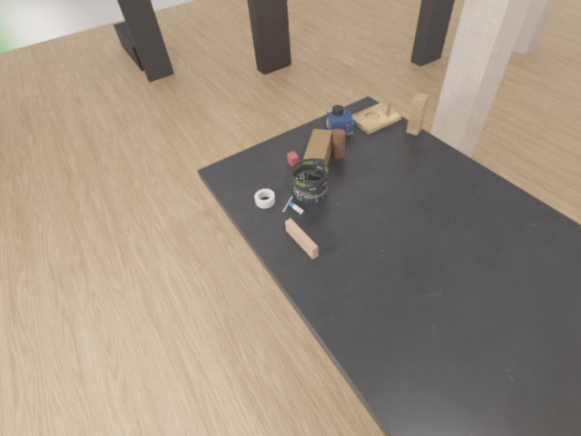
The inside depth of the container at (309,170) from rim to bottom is 2.6 inches.
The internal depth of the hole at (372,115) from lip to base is 0.4 inches.
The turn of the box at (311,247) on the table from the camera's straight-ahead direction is 30°.
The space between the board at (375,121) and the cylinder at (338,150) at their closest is 4.6 inches.
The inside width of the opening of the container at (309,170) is 3.3 inches.
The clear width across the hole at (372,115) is 1.9 inches.
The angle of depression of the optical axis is 48°.
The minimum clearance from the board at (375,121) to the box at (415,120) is 1.7 inches.
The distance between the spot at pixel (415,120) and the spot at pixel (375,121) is 4.7 inches.
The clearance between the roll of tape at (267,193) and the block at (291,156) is 4.7 inches.
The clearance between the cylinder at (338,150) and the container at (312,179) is 3.9 inches.
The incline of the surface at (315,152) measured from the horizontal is 0°.
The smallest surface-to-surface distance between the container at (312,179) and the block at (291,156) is 2.6 inches.
